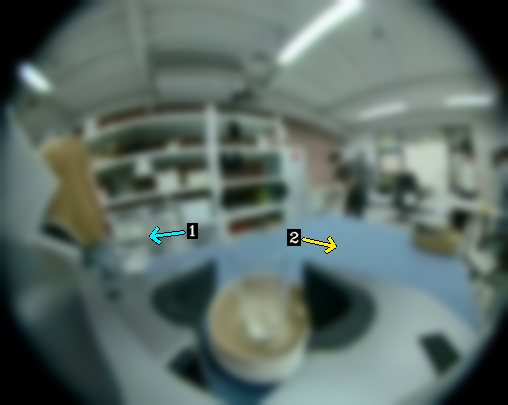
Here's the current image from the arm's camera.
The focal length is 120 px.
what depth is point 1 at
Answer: 39.6 in
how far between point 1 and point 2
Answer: 60.2 in
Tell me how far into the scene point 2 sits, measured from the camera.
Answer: 12.2 in
